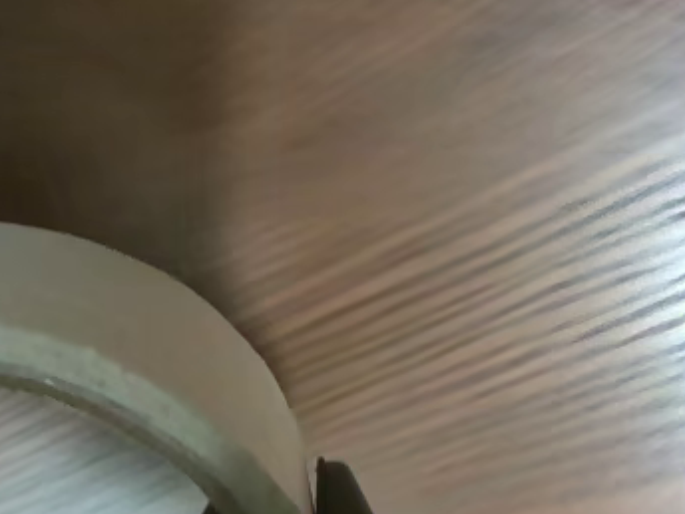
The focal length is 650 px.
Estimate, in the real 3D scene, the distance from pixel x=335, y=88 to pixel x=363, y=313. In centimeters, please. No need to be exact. My estimate is 4 cm.
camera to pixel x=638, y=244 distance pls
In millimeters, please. It's 97 mm away.
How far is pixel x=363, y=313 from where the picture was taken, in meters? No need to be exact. About 0.10 m.
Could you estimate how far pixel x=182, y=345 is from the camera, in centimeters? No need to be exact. I'd say 8 cm.
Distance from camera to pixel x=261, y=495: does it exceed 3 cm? yes
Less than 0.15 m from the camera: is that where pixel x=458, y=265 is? yes
